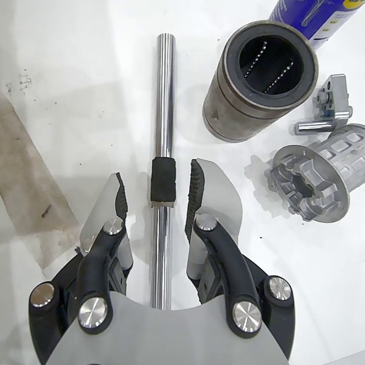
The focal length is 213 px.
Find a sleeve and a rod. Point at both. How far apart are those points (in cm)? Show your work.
Sleeve: pixel (258, 81), depth: about 14.3 cm
Rod: pixel (164, 122), depth: about 16.3 cm
Difference across the image: about 7.1 cm
Depth difference = 16.3 - 14.3 = 2.0 cm
Straight-line distance = sqrt(difference across the image^2 + depth difference^2) = sqrt(7.1^2 + 2.0^2) = 7.4 cm
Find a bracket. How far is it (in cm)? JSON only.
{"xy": [332, 102], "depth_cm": 15.6}
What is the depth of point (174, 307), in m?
0.16
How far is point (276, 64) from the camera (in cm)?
12.4
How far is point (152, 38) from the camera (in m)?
0.18
